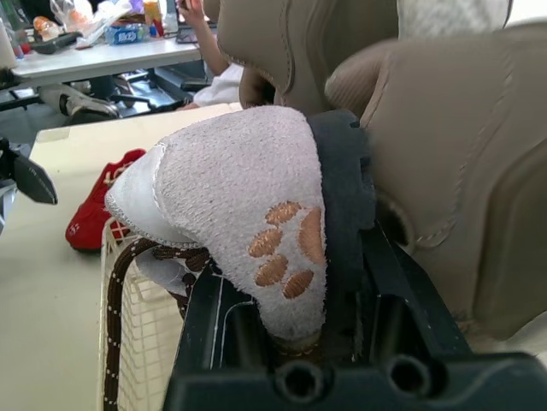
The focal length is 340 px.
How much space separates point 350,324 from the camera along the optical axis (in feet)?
0.21

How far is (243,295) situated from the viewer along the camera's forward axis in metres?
0.06

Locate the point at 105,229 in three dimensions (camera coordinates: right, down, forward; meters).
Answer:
(-0.149, 0.019, 0.285)

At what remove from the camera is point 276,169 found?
0.205ft

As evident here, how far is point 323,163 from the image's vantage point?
7.0cm

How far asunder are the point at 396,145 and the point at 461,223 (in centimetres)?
2.4

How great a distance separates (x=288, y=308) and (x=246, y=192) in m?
0.02

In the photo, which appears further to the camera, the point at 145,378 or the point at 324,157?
the point at 145,378

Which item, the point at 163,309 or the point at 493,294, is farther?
the point at 163,309

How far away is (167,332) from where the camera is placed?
338 mm

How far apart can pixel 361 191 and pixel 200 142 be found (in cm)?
3.4

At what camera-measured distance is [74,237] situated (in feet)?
1.26

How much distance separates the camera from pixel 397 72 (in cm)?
8.0

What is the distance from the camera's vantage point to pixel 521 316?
0.08m

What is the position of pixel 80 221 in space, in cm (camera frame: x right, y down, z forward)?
(-23.4, 1.7, 39.0)

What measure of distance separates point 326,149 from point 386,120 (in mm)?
21

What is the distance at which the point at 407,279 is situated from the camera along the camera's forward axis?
6.3 cm

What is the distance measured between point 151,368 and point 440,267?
12.23 inches

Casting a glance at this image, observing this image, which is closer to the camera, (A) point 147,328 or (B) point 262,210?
(B) point 262,210

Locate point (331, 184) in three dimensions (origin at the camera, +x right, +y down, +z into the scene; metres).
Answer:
(0.011, -0.005, 0.068)

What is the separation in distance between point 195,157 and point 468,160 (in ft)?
0.19
